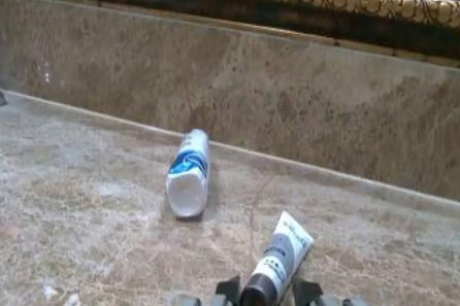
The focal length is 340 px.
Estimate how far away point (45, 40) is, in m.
0.529
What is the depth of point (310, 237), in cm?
29.7
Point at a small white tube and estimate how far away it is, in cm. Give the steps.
Position in the image: (187, 182)
Edges: (169, 172), (209, 175)
Apparent span = sqrt((209 - 169)^2 + (175 - 172)^2) = 40 px
Real span ≈ 3.6 cm
Distance = focal length * real span / apparent span = 340 * 3.6 / 40 = 30.6 cm
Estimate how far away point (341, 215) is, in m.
0.354
